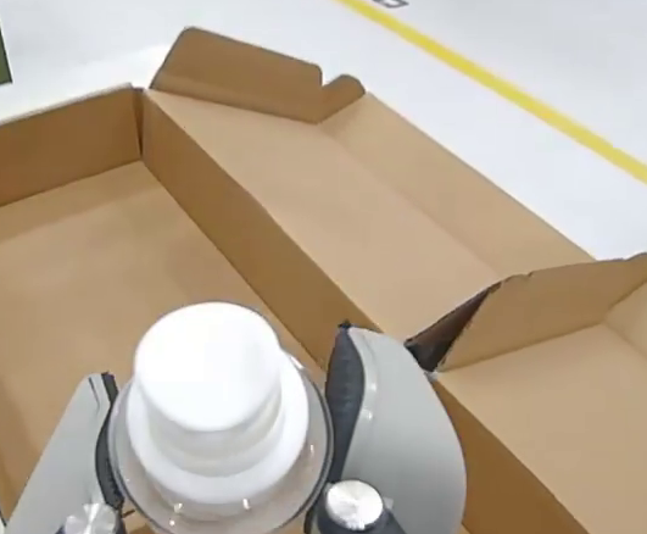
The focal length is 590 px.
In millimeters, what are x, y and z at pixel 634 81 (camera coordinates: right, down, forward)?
(1142, -680, 2434)

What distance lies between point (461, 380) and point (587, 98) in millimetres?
2201

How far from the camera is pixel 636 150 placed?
6.615 ft

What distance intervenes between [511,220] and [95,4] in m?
2.248

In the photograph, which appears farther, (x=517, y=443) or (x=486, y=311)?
(x=486, y=311)

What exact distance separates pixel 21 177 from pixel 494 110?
72.31 inches

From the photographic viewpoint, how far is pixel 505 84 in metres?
2.219

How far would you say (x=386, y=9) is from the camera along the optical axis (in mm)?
2589

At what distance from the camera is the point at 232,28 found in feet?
7.468

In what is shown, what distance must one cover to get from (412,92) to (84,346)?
186.8 cm

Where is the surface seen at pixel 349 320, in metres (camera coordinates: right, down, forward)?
(0.012, 0.031, 0.344)

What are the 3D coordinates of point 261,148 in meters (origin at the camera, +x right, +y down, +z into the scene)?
(-0.053, -0.093, 0.483)

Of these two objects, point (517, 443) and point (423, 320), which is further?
point (423, 320)

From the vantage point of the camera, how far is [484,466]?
0.292 m

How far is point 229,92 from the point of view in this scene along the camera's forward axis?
1.751ft

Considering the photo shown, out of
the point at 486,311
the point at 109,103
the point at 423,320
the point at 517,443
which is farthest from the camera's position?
the point at 109,103

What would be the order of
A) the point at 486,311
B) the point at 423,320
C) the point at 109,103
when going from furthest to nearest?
the point at 109,103 → the point at 423,320 → the point at 486,311

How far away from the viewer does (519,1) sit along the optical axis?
2.879 meters

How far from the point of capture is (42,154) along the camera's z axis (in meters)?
0.455

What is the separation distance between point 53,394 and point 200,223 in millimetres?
179

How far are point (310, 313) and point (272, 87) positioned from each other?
27.5 cm

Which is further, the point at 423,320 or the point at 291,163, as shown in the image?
the point at 291,163

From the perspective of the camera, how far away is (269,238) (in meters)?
0.389
